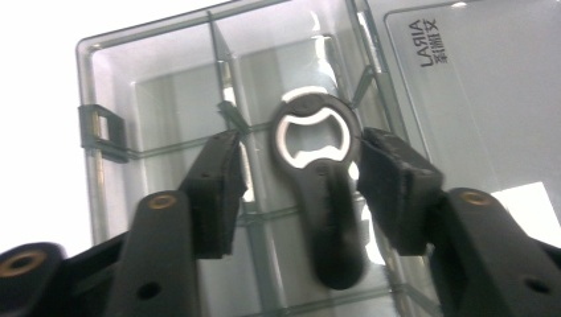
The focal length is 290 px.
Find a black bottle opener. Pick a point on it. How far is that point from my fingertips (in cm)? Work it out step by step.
Where the fingertips would meet: at (302, 175), depth: about 11.2 cm
Black bottle opener: at (316, 168), depth: about 14.8 cm
Ahead = object depth - fingertip depth = 14.8 - 11.2 = 3.6 cm
Right of the fingertips: about 1.0 cm
Down from the fingertips: about -0.1 cm
Total distance = sqrt(ahead^2 + right^2 + down^2) = sqrt(3.6^2 + 1.0^2 + (-0.1)^2) = 3.7 cm
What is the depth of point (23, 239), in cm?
16.2
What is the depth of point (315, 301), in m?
0.145
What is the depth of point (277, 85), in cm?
16.8
